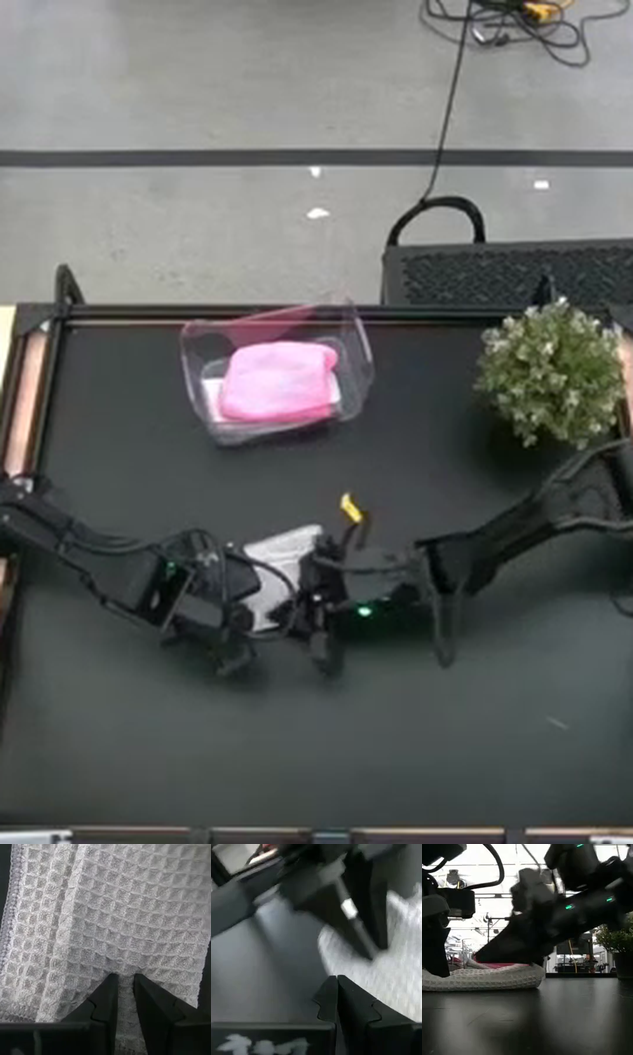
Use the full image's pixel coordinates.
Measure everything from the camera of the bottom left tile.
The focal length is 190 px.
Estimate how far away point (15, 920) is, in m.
0.098
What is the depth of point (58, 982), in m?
0.097
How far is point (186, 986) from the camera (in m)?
0.097
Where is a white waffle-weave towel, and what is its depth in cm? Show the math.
Position in the image: (114, 920)
Endpoints: (3, 913), (205, 954)
Size in pixels = √((205 - 3)² + (954 - 913)²) = 206 px
Actual size ≈ 10.6 cm
Depth = focal length × actual size / size in pixels = 190 × 10.6 / 206 = 9.8 cm
